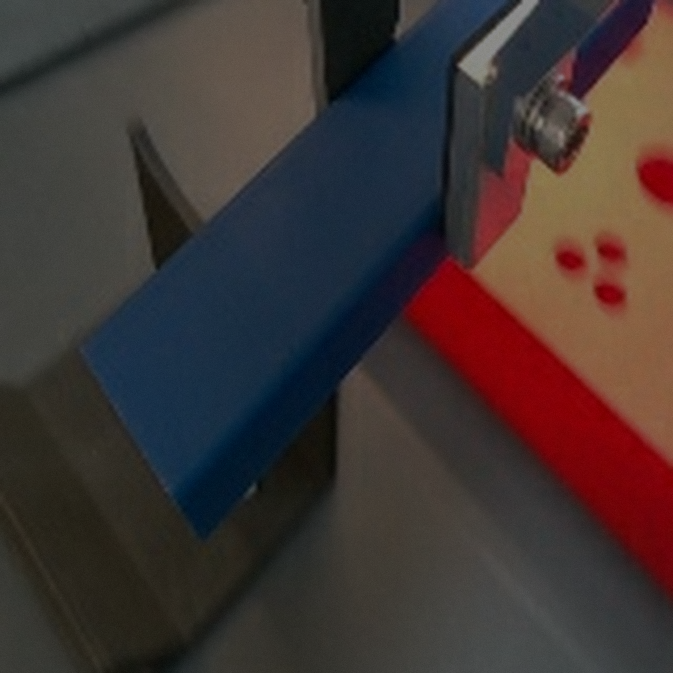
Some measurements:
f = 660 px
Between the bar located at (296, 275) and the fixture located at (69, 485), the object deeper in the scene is the fixture.
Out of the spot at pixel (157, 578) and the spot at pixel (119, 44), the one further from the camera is the spot at pixel (119, 44).
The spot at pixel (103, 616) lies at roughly 0.226 m from the camera.
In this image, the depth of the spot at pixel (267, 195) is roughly 0.145 m.
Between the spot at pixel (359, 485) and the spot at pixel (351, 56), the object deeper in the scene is the spot at pixel (359, 485).
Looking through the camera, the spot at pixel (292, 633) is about 0.252 m away.
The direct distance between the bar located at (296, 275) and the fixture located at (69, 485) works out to 0.171 m.
